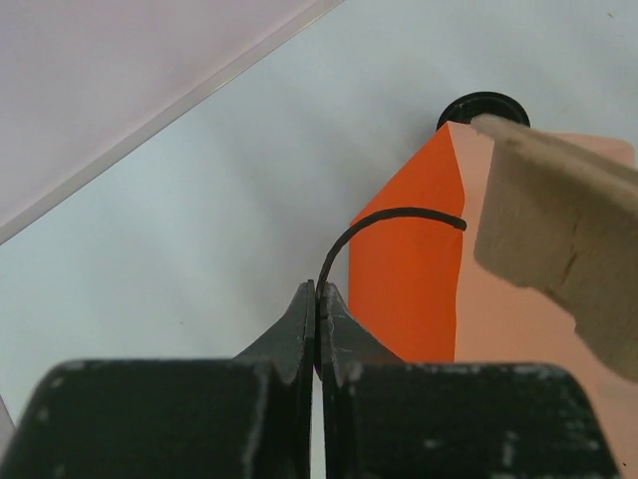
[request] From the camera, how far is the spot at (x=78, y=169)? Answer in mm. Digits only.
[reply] 534
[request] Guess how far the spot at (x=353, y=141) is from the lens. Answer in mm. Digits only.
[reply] 497
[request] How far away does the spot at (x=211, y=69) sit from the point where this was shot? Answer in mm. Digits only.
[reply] 528
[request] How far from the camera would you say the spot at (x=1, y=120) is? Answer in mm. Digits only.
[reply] 417
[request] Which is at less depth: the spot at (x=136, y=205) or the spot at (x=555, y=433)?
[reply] spot at (x=555, y=433)
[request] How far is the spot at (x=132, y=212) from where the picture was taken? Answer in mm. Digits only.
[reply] 517
